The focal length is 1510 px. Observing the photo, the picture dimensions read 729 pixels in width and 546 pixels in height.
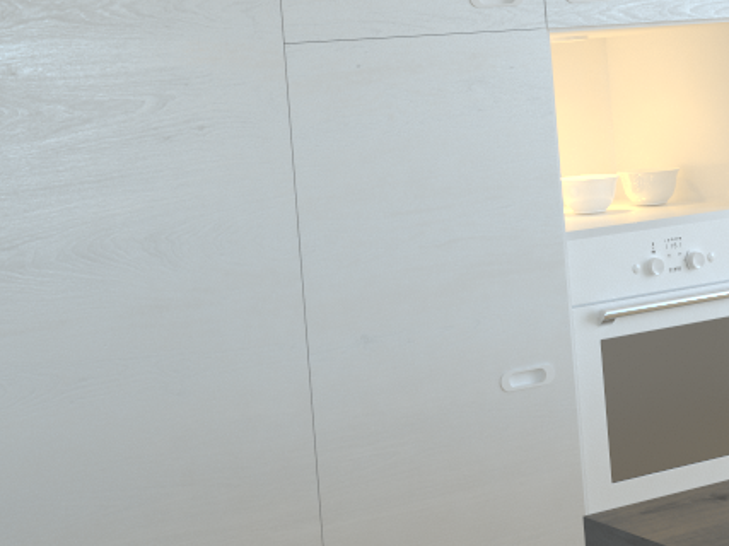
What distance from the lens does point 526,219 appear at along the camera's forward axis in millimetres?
3111

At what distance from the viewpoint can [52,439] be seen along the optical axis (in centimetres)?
269

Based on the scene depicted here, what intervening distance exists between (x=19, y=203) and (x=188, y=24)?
1.46 ft

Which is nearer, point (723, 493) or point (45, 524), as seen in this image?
point (723, 493)

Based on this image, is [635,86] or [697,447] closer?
[697,447]

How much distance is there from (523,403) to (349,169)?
24.4 inches

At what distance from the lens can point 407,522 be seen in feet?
9.93

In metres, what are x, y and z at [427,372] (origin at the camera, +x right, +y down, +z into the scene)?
(0.13, 0.19, 3.03)

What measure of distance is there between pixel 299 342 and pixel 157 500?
1.25ft

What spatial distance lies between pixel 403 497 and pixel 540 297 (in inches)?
19.3

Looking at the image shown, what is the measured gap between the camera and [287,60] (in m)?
2.84

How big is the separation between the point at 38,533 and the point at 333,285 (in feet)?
2.26

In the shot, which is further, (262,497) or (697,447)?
(697,447)

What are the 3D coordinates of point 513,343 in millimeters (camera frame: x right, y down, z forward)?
(302, 141, 3113)

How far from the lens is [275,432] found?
2883 millimetres

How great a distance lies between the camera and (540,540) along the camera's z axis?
10.4 ft

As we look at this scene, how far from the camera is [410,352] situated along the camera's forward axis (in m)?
3.00

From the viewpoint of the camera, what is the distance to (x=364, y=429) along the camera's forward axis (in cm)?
297

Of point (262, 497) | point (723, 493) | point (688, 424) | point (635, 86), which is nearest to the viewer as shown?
point (723, 493)

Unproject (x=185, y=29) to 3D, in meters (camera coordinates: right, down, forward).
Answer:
(-0.33, -0.44, 2.74)

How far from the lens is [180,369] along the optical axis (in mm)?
2787

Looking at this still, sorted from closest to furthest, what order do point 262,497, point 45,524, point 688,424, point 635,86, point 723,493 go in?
point 723,493 < point 45,524 < point 262,497 < point 688,424 < point 635,86

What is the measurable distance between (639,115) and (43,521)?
73.1 inches
